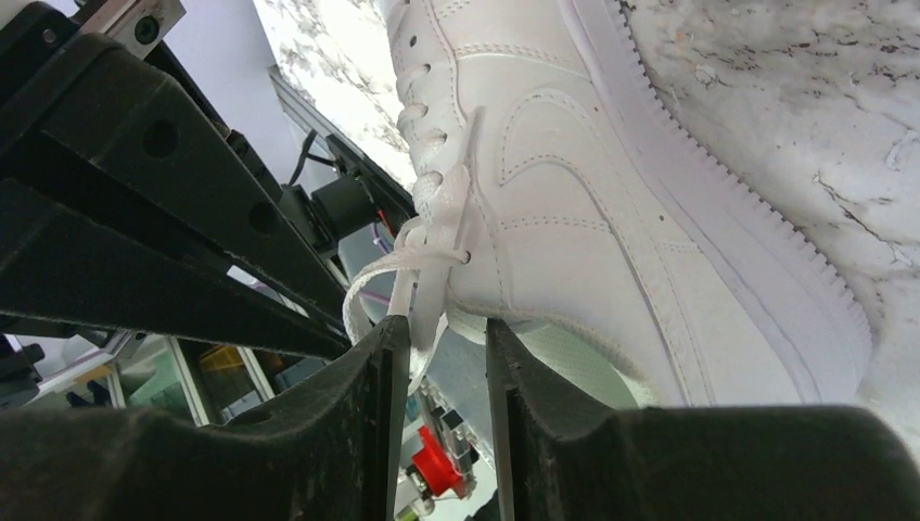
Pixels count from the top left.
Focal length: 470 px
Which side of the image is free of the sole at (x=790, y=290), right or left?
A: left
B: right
A

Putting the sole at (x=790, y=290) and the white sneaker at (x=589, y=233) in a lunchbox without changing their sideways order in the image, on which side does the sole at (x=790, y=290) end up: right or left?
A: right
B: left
A

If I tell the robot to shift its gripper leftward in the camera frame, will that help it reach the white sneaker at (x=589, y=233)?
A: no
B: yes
A

